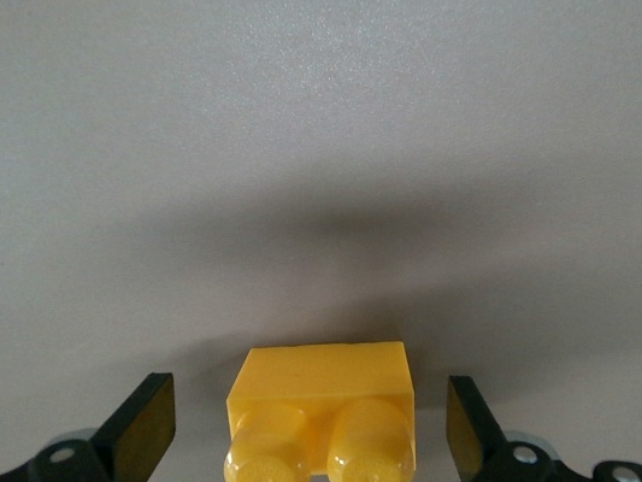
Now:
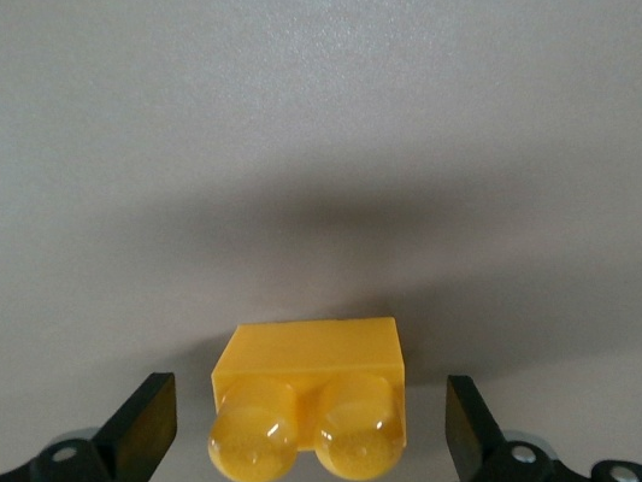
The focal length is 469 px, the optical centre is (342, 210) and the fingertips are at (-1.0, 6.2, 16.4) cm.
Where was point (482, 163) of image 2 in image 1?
[485, 173]
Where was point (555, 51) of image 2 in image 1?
[556, 60]
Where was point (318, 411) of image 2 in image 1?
[330, 435]
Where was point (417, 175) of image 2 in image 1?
[421, 188]
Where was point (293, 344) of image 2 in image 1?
[304, 368]
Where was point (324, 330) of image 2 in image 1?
[335, 355]
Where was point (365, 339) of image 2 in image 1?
[375, 364]
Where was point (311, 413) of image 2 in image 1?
[323, 437]
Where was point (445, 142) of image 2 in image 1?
[448, 154]
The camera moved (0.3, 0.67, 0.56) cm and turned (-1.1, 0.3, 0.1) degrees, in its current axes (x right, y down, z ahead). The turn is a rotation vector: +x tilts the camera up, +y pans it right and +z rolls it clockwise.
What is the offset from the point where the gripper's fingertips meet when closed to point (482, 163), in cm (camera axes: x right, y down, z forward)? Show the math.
Same point in image 1: (485, 173)
Lens distortion: small
With the camera's turn undone = (485, 173) rotated by (1.1, -0.3, -0.1) degrees = (482, 164)
Parallax in y = 164 − 163 = 1 px, too small to triangulate
Estimated depth ≈ 17.1 cm
Right of the camera = (x − centre x) × depth / focal length = (482 − 342) × 17.1 / 469 = 5.1 cm
Down from the camera = (y − centre y) × depth / focal length = (163 − 210) × 17.1 / 469 = -1.7 cm
Offset = (right, down, depth) − fingertips = (5.1, -1.7, 17.1) − (-1.0, 6.2, 16.4) = (6.1, -7.9, 0.7) cm
If I closed now, would that point be between the fingertips? no
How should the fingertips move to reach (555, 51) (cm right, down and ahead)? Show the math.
Same point in image 1: (556, 60)
Lens distortion: small
With the camera's turn undone = (556, 60) rotated by (1.1, -0.3, -0.1) degrees = (554, 50)
Parallax in x = 554 − 555 = -1 px, too small to triangulate
Estimated depth ≈ 16.4 cm
Right of the camera ≈ 7.6 cm
Down from the camera ≈ -5.6 cm
Offset = (right, down, depth) − fingertips = (7.6, -5.6, 16.4) − (-1.0, 6.2, 16.4) = (8.6, -11.8, 0.0) cm
If I closed now, would that point be between the fingertips? no
